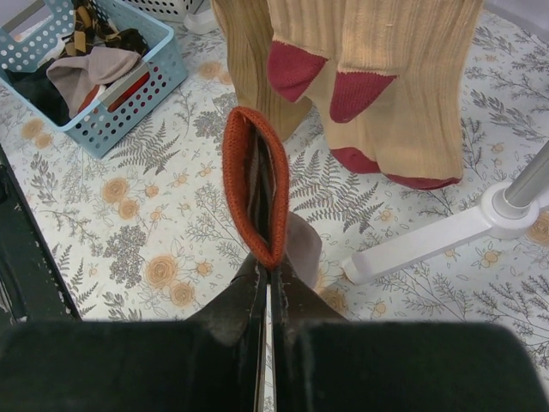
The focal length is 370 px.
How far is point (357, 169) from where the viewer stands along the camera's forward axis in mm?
397

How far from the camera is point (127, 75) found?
19.18 inches

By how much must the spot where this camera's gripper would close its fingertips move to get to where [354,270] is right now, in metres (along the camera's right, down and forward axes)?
(0.086, 0.048, 0.241)

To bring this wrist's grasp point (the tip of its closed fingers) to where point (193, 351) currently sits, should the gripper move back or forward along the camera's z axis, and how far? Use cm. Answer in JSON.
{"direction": "back", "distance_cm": 11.6}

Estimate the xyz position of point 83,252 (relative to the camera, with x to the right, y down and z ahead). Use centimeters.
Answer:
(-24.9, 6.1, 47.9)

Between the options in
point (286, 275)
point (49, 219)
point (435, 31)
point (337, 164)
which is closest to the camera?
point (286, 275)

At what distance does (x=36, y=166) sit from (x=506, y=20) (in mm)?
730

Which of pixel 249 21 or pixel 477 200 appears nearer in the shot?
pixel 249 21

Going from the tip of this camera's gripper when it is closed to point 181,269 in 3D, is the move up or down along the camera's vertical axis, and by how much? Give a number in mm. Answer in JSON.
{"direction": "down", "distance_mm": 56}

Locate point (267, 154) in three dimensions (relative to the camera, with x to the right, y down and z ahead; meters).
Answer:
(-0.003, -0.018, 0.128)

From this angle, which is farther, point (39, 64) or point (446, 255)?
point (39, 64)

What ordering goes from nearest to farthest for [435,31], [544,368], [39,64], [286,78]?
[435,31]
[286,78]
[544,368]
[39,64]

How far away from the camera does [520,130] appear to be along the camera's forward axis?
1.497ft

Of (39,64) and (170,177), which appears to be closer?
(170,177)

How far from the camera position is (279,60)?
30.1cm

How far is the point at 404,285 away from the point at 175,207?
0.296m

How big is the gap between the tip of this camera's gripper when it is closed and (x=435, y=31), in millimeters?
167

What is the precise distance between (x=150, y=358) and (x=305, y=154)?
1.537 ft

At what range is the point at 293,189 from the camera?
47.0cm

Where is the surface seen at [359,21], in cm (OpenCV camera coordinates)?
(4.9, -10.6, 21.3)

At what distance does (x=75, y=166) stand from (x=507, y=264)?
22.68 inches

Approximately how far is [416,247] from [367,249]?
0.166ft

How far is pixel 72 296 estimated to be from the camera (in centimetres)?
45.4

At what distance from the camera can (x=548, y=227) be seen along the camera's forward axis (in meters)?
0.400

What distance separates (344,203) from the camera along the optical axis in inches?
17.73

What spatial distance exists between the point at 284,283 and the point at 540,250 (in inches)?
15.83

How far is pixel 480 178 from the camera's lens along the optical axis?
1.434 feet
